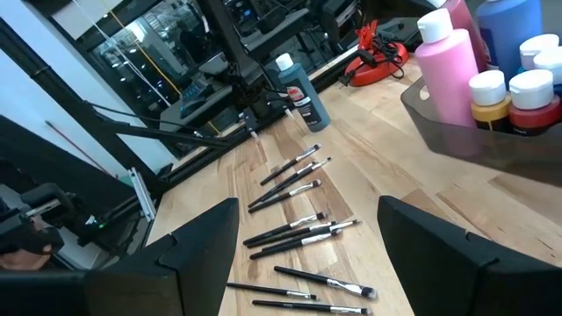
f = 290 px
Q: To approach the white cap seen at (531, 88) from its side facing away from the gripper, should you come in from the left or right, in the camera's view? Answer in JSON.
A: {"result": "right"}
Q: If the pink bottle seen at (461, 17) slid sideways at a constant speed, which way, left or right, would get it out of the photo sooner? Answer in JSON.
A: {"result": "right"}
